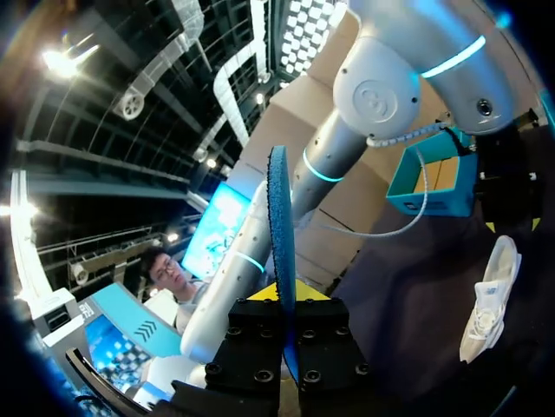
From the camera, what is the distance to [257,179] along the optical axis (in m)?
1.931

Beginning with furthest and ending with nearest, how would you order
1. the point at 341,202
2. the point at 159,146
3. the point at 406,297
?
the point at 159,146 → the point at 341,202 → the point at 406,297

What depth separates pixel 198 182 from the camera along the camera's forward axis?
23.715 ft

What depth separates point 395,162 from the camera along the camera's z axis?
184.8cm

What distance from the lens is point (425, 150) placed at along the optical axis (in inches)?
24.73

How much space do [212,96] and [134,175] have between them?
3778 mm

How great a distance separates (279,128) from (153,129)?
5.087 meters

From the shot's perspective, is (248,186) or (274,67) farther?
(274,67)

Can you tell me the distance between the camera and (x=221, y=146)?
23.589 feet

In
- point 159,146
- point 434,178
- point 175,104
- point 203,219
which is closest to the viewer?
point 434,178

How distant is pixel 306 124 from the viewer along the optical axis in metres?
1.597

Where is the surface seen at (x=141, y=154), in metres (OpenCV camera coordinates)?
(-4.824, -1.939, 4.268)

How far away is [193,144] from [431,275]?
777.5 centimetres

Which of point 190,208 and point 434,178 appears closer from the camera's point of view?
point 434,178

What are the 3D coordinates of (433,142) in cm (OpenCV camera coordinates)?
(60.3, -30.1, 54.8)

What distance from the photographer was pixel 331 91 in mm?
1790

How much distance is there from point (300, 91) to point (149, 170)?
6258 millimetres

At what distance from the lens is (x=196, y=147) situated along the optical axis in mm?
6257

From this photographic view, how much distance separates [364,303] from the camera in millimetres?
656

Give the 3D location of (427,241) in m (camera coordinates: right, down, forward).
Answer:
(0.499, 0.099, 0.523)

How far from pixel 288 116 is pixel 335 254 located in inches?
61.08

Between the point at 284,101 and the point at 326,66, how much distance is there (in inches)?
33.26

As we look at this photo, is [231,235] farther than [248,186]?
No
